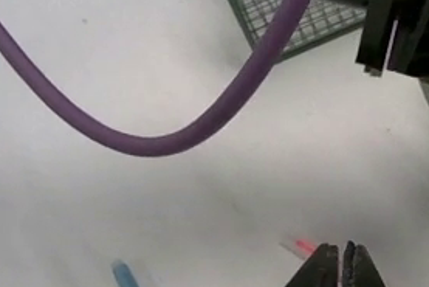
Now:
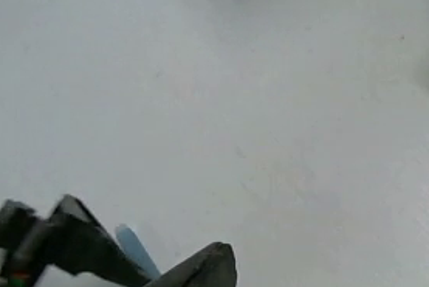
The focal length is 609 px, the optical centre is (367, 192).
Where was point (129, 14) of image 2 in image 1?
[149, 83]
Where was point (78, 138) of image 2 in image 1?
[86, 181]
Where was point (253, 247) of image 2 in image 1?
out of view
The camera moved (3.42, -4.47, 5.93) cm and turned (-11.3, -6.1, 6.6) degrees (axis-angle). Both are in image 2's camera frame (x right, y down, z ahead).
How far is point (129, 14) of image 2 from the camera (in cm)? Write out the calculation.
In image 1: (149, 83)
Lens distortion: small
Without the rotation = (149, 83) rotated by (11.3, 6.1, -6.6) degrees = (192, -18)
Shift in x = 192 − 129 = 63 px
Pixels from centre = 192 − 367 = -175 px
Depth = (focal length × move right − pixels from centre × move ahead) / shift = (609 × 3.42 − (-175) × 5.93) / 63 = (2082.78 − (-1037.75)) / 63 = 3120.53 / 63 = 49.5 cm
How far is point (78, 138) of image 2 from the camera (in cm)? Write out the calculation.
In image 1: (86, 181)
Lens distortion: small
Without the rotation = (86, 181) rotated by (11.3, 6.1, -6.6) degrees = (151, 90)
Shift in x = 151 − 78 = 73 px
Pixels from centre = 151 − 367 = -216 px
Depth = (focal length × move right − pixels from centre × move ahead) / shift = (609 × 3.42 − (-216) × 5.93) / 73 = (2082.78 − (-1280.88)) / 73 = 3363.66 / 73 = 46.1 cm
